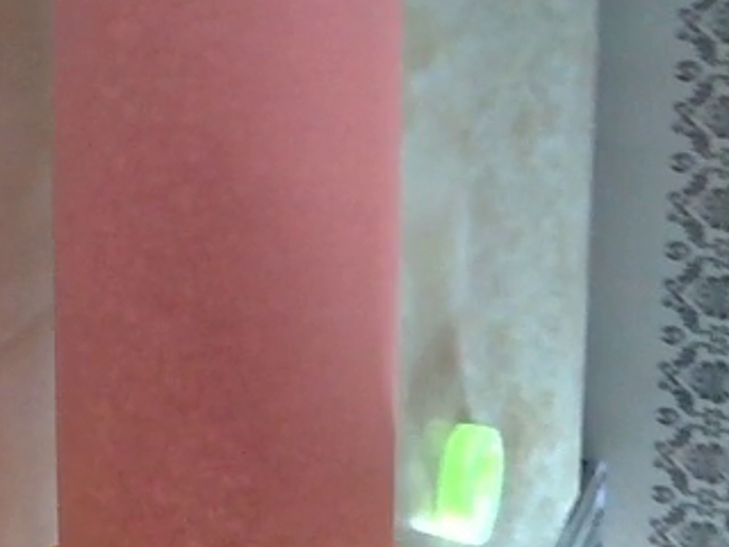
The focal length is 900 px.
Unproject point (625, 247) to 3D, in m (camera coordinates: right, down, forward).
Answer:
(0.175, -0.018, 0.647)

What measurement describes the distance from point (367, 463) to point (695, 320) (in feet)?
2.027

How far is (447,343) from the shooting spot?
348mm

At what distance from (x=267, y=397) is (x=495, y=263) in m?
0.346

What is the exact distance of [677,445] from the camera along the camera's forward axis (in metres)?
0.665

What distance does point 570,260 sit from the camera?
0.543 meters

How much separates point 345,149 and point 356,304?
0.010 metres

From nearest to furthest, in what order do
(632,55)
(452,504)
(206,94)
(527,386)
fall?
(206,94) → (452,504) → (527,386) → (632,55)

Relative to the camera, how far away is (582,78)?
0.530 metres

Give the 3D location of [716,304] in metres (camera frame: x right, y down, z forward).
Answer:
(0.229, 0.020, 0.633)

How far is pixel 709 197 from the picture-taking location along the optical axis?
2.035ft

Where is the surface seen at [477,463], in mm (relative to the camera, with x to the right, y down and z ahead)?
(43, 74, 362)

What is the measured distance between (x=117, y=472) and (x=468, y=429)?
1.046ft

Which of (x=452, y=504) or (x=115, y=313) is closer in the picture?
(x=115, y=313)

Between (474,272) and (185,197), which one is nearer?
(185,197)

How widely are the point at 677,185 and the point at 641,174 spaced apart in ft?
0.077

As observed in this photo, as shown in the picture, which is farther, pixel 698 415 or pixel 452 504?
pixel 698 415

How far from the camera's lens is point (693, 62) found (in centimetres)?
60.6

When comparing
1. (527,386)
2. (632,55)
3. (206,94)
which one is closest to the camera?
(206,94)

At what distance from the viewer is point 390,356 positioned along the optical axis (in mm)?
63

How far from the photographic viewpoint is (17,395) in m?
0.144

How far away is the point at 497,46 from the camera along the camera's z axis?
0.377 m
